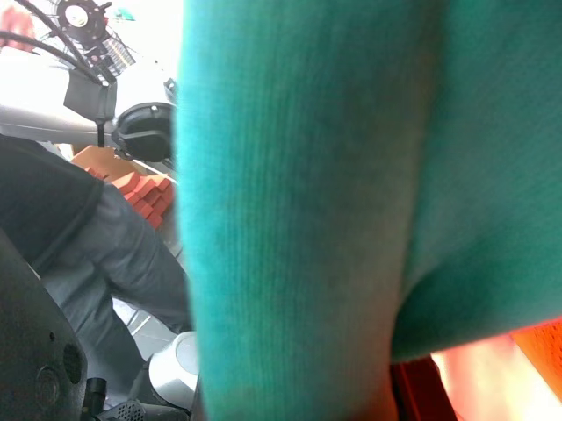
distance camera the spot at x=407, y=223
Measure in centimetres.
5.7 centimetres.
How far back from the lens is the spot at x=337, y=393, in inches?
2.3 inches.
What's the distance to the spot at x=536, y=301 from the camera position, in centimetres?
6.5 centimetres.
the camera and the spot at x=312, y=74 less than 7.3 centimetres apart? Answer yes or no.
Yes.
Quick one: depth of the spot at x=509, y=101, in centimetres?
5.2 centimetres.
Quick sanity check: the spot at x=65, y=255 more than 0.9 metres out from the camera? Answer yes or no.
No.
